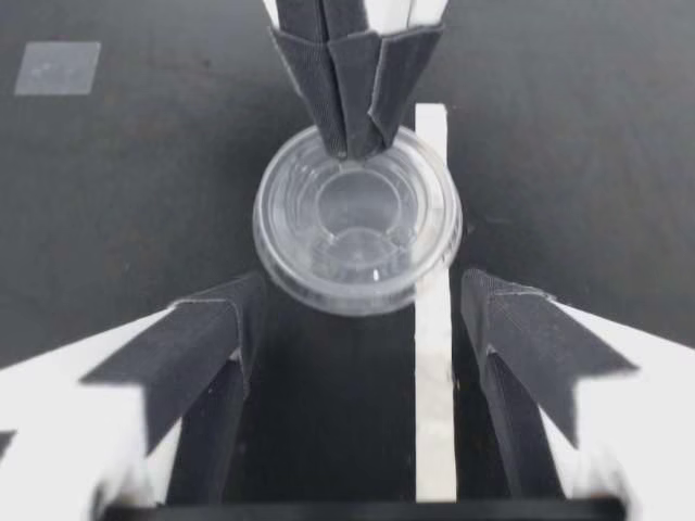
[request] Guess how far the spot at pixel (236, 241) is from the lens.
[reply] ~7.2 in.
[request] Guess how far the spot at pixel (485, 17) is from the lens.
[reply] ~8.3 in.
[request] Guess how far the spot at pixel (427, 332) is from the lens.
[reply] ~6.9 in.
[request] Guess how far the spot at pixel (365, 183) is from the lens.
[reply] ~6.4 in.
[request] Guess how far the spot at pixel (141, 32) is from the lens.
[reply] ~8.3 in.
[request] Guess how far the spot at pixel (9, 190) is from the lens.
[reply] ~7.5 in.
